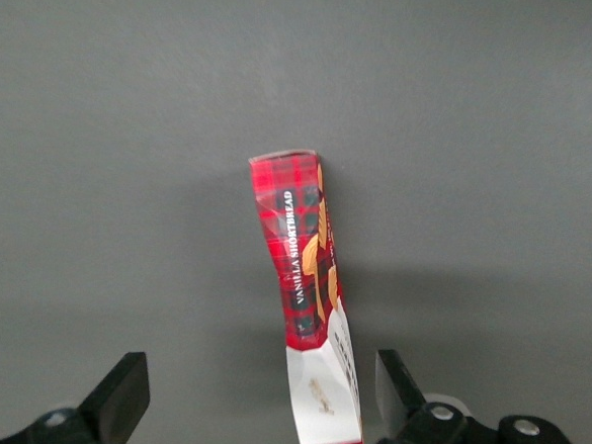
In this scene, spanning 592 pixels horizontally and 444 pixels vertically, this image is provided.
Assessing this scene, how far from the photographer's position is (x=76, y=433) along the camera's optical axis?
0.095 m

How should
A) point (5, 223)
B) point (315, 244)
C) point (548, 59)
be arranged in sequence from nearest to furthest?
point (315, 244), point (548, 59), point (5, 223)

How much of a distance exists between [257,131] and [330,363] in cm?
19.5

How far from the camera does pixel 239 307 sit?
35.3 cm

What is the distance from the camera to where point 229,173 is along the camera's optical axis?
34.0 cm

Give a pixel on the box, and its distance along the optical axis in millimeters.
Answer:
[306,274], 255 millimeters

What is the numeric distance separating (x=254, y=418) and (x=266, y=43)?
13.17 inches

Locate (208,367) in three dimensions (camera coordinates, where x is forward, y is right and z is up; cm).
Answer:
(36.0, -8.1, -13.5)

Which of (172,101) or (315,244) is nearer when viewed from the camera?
(315,244)

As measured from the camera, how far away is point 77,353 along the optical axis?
0.364 metres

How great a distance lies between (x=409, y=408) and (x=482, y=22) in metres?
0.320

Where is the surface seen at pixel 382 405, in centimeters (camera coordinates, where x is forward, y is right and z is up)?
(13.8, 3.0, -6.5)

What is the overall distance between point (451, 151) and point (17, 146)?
0.379 m

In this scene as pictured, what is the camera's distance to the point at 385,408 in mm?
132

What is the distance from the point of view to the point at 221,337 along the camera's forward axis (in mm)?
356

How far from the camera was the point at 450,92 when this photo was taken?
0.325 metres

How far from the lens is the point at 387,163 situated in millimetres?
333

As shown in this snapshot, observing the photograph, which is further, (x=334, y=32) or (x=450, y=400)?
(x=450, y=400)
